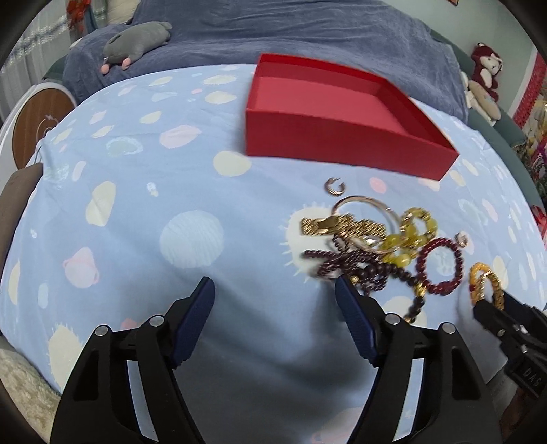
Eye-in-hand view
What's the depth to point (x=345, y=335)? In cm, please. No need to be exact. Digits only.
11
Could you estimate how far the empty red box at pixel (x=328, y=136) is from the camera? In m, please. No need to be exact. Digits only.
0.17
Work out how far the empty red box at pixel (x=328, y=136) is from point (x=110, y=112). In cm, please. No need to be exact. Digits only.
36
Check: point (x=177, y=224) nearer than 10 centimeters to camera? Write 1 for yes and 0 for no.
0
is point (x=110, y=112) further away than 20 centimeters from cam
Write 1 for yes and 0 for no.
1
